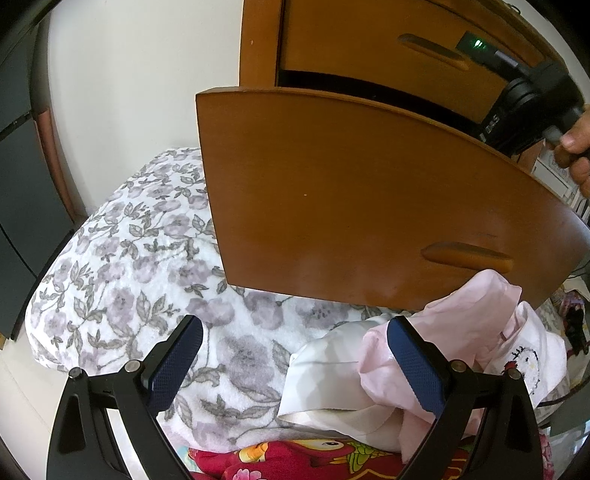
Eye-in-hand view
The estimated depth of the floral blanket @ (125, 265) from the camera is 12.6 inches.
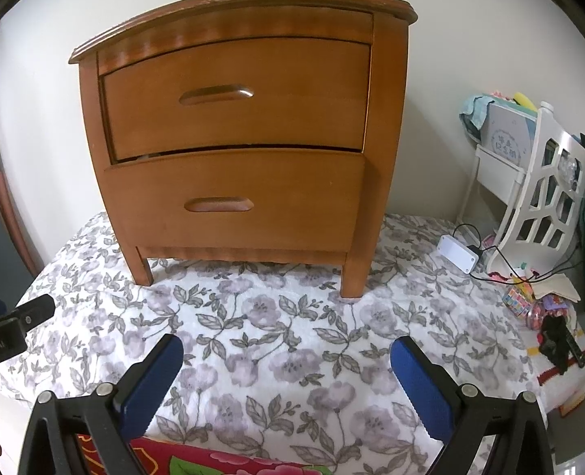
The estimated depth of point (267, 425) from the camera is 10.1 inches.
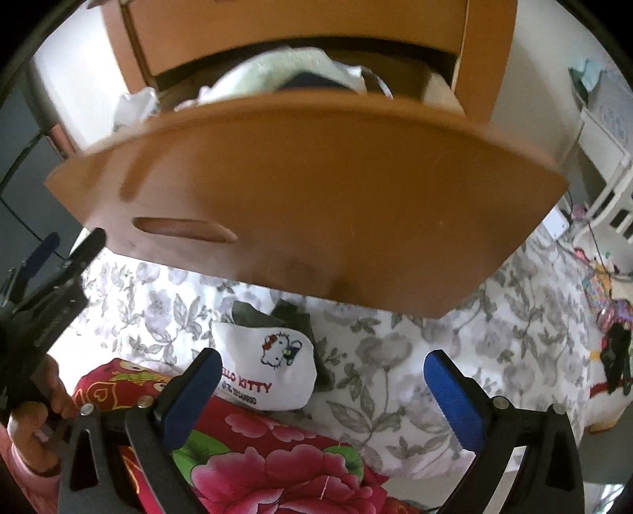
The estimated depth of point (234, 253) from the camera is 6.0 inches.
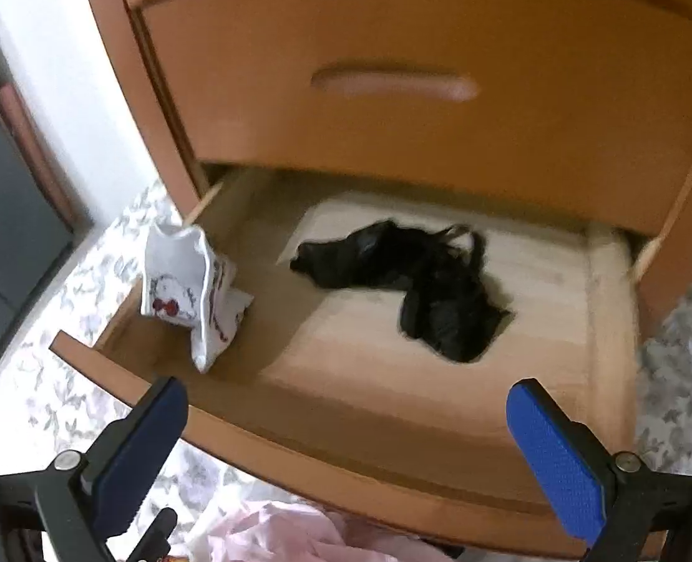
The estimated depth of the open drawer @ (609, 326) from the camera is 9.0 inches.
